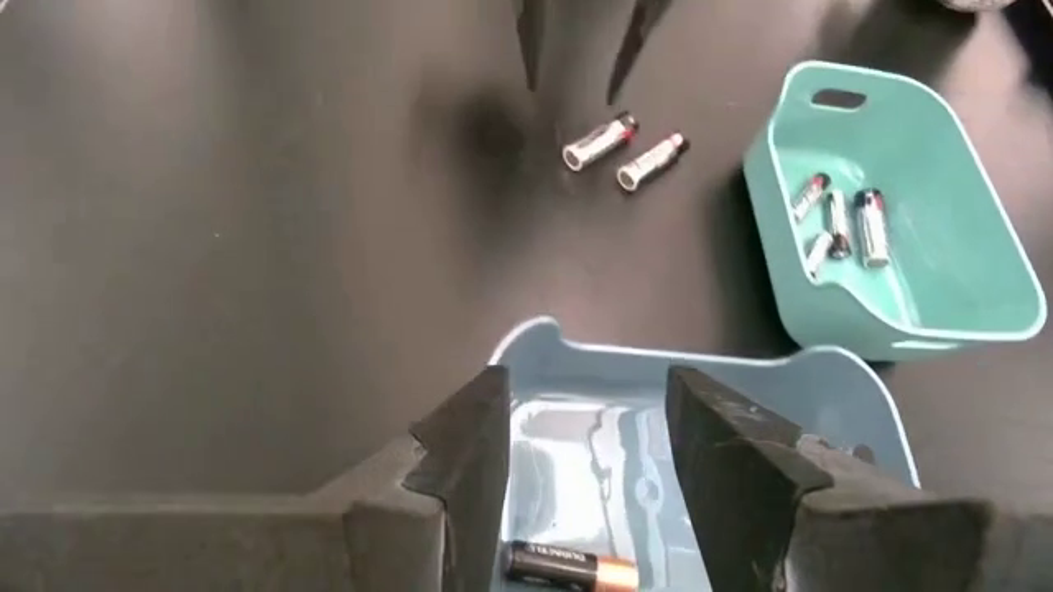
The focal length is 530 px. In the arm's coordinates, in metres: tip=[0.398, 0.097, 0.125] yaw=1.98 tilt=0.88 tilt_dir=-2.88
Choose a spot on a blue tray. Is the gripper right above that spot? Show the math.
Blue tray: at (594, 500)
Going straight down, the gripper lands at: (503, 490)
Offset right in the picture ≈ 0.036 m
Offset up in the picture ≈ -0.004 m
Picture right, in the arm's axes = (cos(yaw), sin(yaw)) = (cos(1.98), sin(1.98)) = (-0.398, 0.917)
Picture up, in the arm's axes = (-sin(yaw), cos(yaw)) = (-0.917, -0.398)
Move = offset right * picture right + offset up * picture up = 0.036 * (-0.398, 0.917) + (-0.004) * (-0.917, -0.398) = (-0.011, 0.035) m
Goal = tip + move = (0.398, 0.097) + (-0.011, 0.035) = (0.387, 0.132) m
Length of the move = sqrt((-0.011)^2 + 0.035^2) = 0.037 m
Lined up (within 0.02 m)? 0.037 >= 0.02, so no
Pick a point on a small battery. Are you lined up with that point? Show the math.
Small battery: at (616, 132)
Going straight down, the gripper lands at: (503, 490)
Offset right in the picture ≈ 0.059 m
Offset up in the picture ≈ 0.198 m
Picture right, in the arm's axes = (cos(yaw), sin(yaw)) = (cos(1.98), sin(1.98)) = (-0.398, 0.917)
Picture up, in the arm's axes = (-sin(yaw), cos(yaw)) = (-0.917, -0.398)
Move = offset right * picture right + offset up * picture up = 0.059 * (-0.398, 0.917) + 0.198 * (-0.917, -0.398) = (-0.205, -0.025) m
Goal = tip + move = (0.398, 0.097) + (-0.205, -0.025) = (0.193, 0.072) m
Length of the move = sqrt((-0.205)^2 + (-0.025)^2) = 0.207 m
Lined up (within 0.02 m)? 0.207 >= 0.02, so no
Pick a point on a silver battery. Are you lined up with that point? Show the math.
Silver battery: at (660, 157)
Going straight down, the gripper lands at: (503, 490)
Offset right in the picture ≈ 0.084 m
Offset up in the picture ≈ 0.183 m
Picture right, in the arm's axes = (cos(yaw), sin(yaw)) = (cos(1.98), sin(1.98)) = (-0.398, 0.917)
Picture up, in the arm's axes = (-sin(yaw), cos(yaw)) = (-0.917, -0.398)
Move = offset right * picture right + offset up * picture up = 0.084 * (-0.398, 0.917) + 0.183 * (-0.917, -0.398) = (-0.201, 0.004) m
Goal = tip + move = (0.398, 0.097) + (-0.201, 0.004) = (0.197, 0.101) m
Length of the move = sqrt((-0.201)^2 + 0.004^2) = 0.201 m
Lined up (within 0.02 m)? 0.201 >= 0.02, so no
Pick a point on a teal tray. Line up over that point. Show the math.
Teal tray: at (956, 296)
Going straight down, the gripper lands at: (503, 490)
Offset right in the picture ≈ 0.217 m
Offset up in the picture ≈ 0.091 m
Picture right, in the arm's axes = (cos(yaw), sin(yaw)) = (cos(1.98), sin(1.98)) = (-0.398, 0.917)
Picture up, in the arm's axes = (-sin(yaw), cos(yaw)) = (-0.917, -0.398)
Move = offset right * picture right + offset up * picture up = 0.217 * (-0.398, 0.917) + 0.091 * (-0.917, -0.398) = (-0.170, 0.163) m
Goal = tip + move = (0.398, 0.097) + (-0.170, 0.163) = (0.228, 0.260) m
Length of the move = sqrt((-0.170)^2 + 0.163^2) = 0.236 m
Lined up before the move (within 0.02 m)? 0.236 >= 0.02, so no
